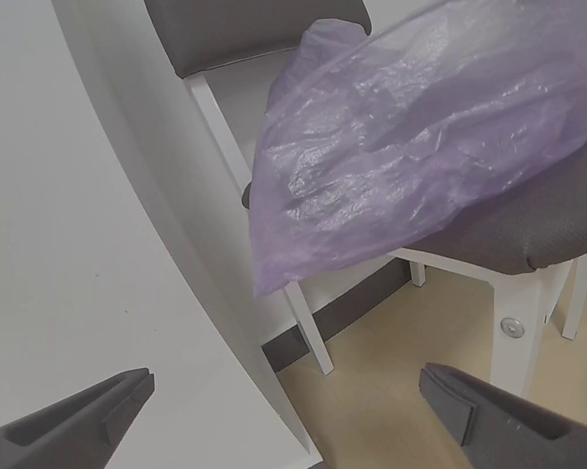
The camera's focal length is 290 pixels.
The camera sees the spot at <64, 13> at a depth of 16.9cm.
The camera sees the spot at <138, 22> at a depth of 36.5cm.
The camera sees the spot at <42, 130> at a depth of 15.3cm.
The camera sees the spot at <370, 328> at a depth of 64.8cm.
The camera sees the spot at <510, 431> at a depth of 4.9cm.
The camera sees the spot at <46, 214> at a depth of 16.7cm.
